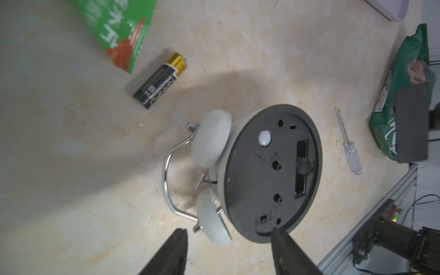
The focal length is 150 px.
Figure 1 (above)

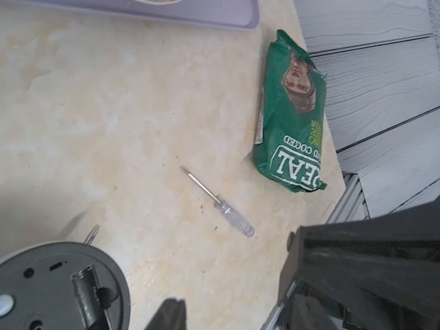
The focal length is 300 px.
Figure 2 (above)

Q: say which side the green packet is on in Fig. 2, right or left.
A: Right
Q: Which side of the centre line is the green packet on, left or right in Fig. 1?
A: Left
